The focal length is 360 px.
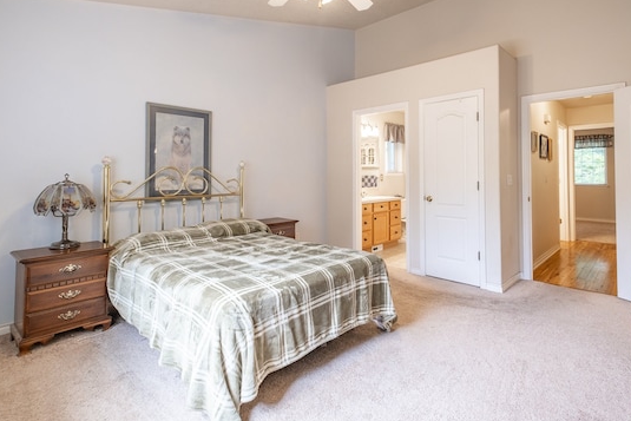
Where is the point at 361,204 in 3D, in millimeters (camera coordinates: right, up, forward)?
(670, 87, 5152)

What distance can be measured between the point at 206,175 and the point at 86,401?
2356 mm

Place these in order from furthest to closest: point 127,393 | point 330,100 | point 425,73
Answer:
point 330,100
point 425,73
point 127,393

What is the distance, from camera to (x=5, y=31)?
8.95 feet

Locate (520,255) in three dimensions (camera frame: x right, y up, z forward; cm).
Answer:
(237, -52, 407)

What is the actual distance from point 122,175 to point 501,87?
378cm

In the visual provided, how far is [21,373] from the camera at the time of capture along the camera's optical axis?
2.24 m

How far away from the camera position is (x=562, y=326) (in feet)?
9.07

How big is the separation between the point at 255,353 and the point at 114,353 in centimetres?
131

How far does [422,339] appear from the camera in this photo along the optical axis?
8.52 ft

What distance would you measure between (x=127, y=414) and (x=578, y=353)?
2741 millimetres

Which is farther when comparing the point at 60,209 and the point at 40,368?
the point at 60,209

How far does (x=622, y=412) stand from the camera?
5.73ft

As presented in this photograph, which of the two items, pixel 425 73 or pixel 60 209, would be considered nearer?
pixel 60 209

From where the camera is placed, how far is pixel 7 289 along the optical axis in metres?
2.83

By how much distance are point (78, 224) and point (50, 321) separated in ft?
2.79

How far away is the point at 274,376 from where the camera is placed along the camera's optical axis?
2.15 meters

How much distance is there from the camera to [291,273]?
223 centimetres

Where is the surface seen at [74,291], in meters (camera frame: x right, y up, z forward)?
(-1.76, -0.60, 2.68)

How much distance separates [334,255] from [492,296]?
72.8 inches

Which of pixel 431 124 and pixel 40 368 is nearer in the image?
pixel 40 368

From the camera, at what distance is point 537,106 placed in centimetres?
473

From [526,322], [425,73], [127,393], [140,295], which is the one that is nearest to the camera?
[127,393]
